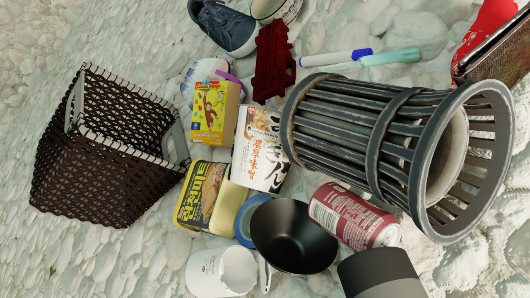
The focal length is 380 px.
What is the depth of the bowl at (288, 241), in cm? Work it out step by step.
Opposite edges: (251, 240), (337, 240)
True size: about 12.0 cm
Size in the image = 337 - 251 = 86 px
Depth = focal length * true size / size in the image = 380 * 12.0 / 86 = 53.0 cm
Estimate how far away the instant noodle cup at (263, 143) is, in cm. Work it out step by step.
Opposite edges: (259, 106), (260, 191)
True size: about 13.9 cm
Size in the image = sqrt((260 - 259)^2 + (191 - 106)^2) = 85 px
Depth = focal length * true size / size in the image = 380 * 13.9 / 85 = 62.1 cm
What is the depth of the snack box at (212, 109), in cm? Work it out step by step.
Opposite edges: (215, 81), (215, 146)
True size: about 13.1 cm
Size in the image = 146 - 81 = 65 px
Depth = focal length * true size / size in the image = 380 * 13.1 / 65 = 76.6 cm
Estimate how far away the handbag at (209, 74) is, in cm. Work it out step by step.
Opposite edges: (179, 89), (246, 89)
True size: about 14.8 cm
Size in the image = 246 - 179 = 67 px
Depth = focal length * true size / size in the image = 380 * 14.8 / 67 = 83.9 cm
